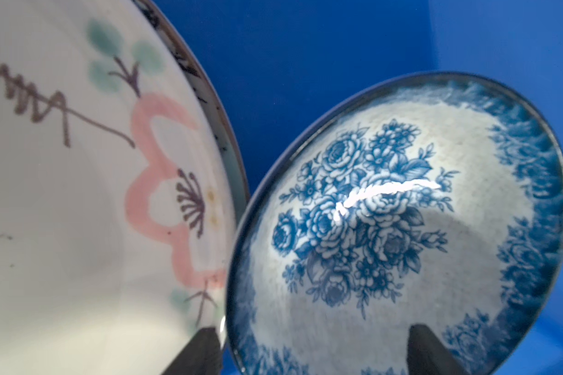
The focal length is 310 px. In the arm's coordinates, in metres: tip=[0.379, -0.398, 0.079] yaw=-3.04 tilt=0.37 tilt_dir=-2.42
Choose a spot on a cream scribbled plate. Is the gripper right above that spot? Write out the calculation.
Cream scribbled plate: pixel (50, 215)
Where the gripper would land: (285, 296)
Gap right in the image ≈ -0.067 m
Gap up in the image ≈ 0.039 m
Image right, in the arm's axes = (cos(yaw), sin(yaw)) = (cos(-3.04), sin(-3.04)) = (-0.995, -0.101)
Image up, in the arm's axes = (-sin(yaw), cos(yaw)) = (0.101, -0.995)
Move = gap right * image right + gap up * image up = -0.067 * (-0.995, -0.101) + 0.039 * (0.101, -0.995) = (0.071, -0.032) m
Target = tip + move = (0.379, -0.398) + (0.071, -0.032) = (0.450, -0.430) m
Distance to move = sqrt(0.071^2 + (-0.032)^2) = 0.078 m
Lined up (within 0.02 m)? 0.078 >= 0.02, so no
